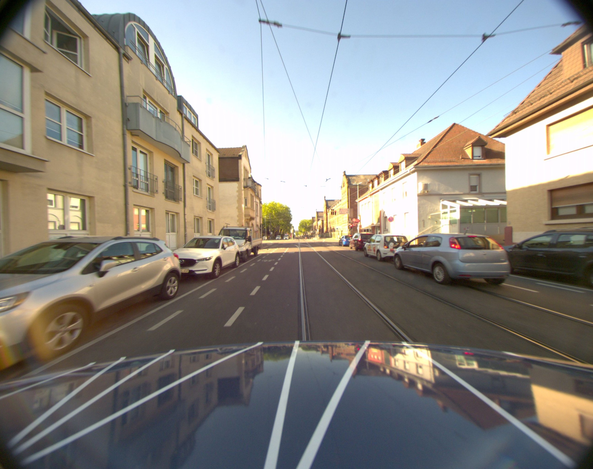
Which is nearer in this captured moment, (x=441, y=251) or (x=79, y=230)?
(x=441, y=251)

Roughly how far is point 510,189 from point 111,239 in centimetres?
1874

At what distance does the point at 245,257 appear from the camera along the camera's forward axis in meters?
12.7

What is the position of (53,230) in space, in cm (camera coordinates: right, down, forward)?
(-730, -18, 623)

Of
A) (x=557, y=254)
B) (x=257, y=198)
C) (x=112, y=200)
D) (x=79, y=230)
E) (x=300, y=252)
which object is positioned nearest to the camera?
(x=557, y=254)

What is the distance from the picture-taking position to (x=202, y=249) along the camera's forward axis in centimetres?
974

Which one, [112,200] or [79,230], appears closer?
[79,230]

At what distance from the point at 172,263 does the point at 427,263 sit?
7.46 metres

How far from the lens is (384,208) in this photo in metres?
27.4

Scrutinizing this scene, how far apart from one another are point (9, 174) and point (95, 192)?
2.44m

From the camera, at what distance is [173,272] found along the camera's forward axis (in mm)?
5537

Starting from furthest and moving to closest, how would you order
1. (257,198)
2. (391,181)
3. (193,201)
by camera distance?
1. (257,198)
2. (391,181)
3. (193,201)

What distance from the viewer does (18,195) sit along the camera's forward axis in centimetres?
522

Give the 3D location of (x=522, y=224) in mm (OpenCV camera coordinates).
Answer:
(11358, -603, 10535)

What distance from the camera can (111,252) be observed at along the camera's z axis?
3.99 metres

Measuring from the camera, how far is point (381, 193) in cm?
2835

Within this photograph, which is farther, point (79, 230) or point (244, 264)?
point (244, 264)

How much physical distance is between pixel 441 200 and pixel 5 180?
25320mm

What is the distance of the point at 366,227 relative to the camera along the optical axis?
3493 cm

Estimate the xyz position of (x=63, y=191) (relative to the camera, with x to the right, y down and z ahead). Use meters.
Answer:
(-7.02, -1.35, 6.23)

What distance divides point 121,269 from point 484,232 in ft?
77.0

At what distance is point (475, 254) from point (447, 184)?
17887mm

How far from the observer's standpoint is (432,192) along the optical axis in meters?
19.7
